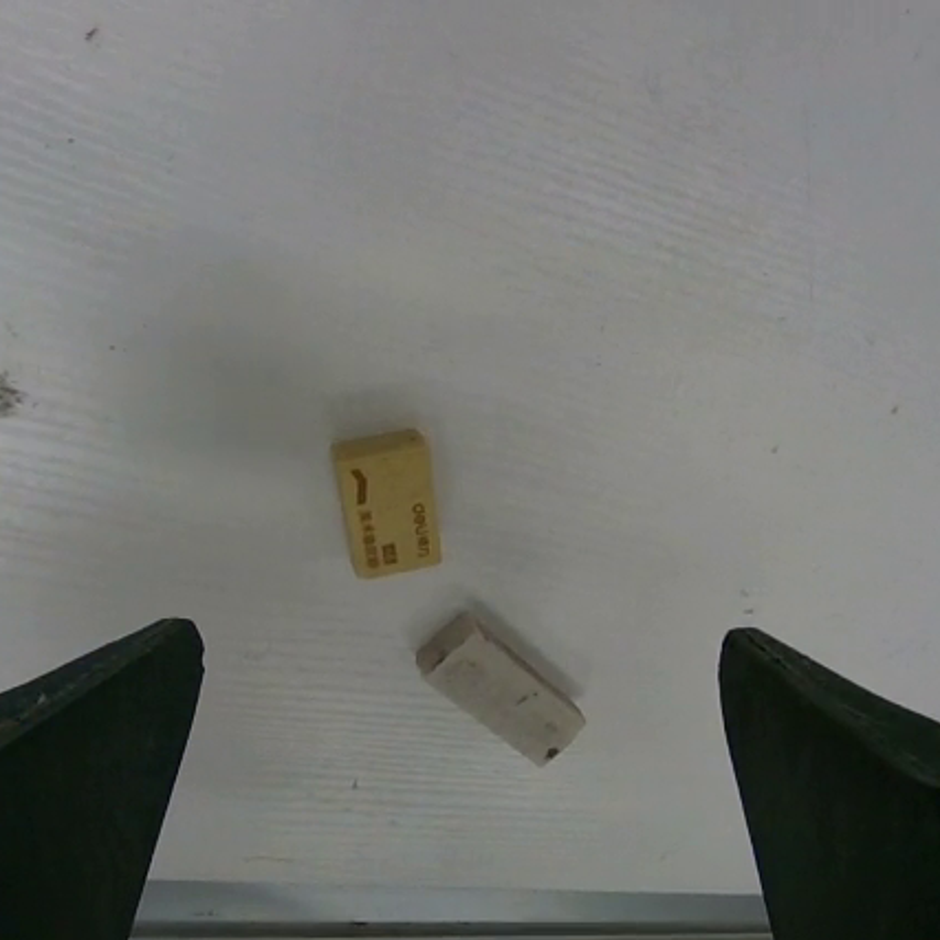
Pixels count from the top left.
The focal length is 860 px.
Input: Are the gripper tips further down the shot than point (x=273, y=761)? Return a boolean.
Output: False.
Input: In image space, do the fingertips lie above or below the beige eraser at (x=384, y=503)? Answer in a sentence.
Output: The fingertips appear below the beige eraser at (x=384, y=503) in the photo.
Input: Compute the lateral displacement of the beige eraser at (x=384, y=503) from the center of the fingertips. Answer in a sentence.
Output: The TCP must translate sideways to align with the beige eraser at (x=384, y=503), by 1.9 centimeters to the left.
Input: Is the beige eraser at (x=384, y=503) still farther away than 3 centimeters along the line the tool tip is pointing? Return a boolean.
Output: true
